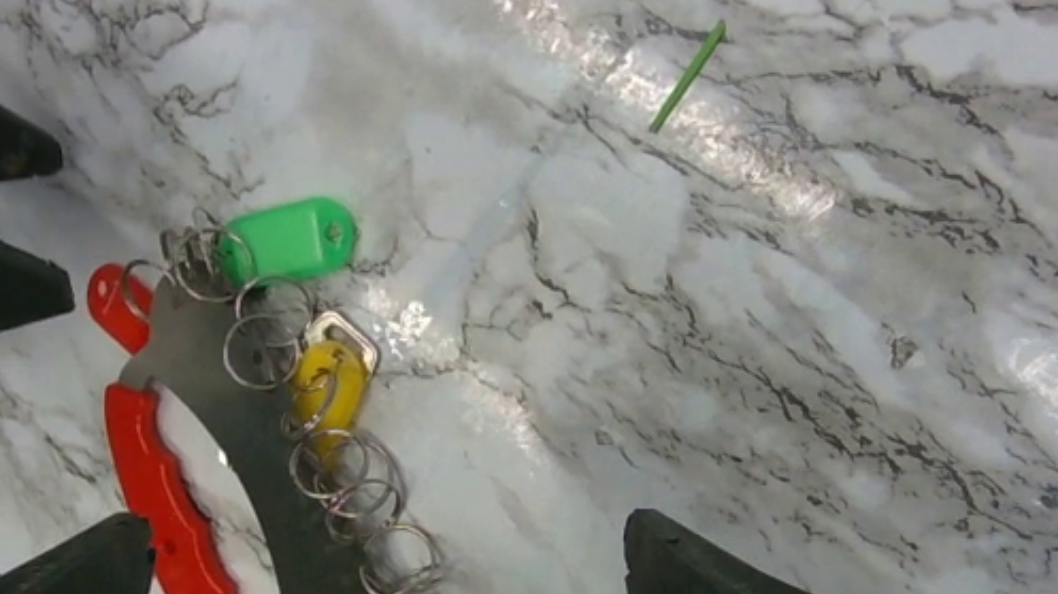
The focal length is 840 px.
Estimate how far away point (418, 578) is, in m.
0.245
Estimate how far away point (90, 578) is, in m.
0.121
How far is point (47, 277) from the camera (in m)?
0.222
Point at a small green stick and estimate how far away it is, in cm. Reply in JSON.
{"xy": [716, 37], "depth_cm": 19.3}
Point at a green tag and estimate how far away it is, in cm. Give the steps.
Location: (299, 239)
Opposite edges: (279, 208), (296, 278)
Size in pixels = sqrt((296 - 279)^2 + (278 - 208)^2) = 72 px
Physical size: about 2.2 cm
Depth = focal length * physical size / size in pixels = 840 * 2.2 / 72 = 25.7 cm
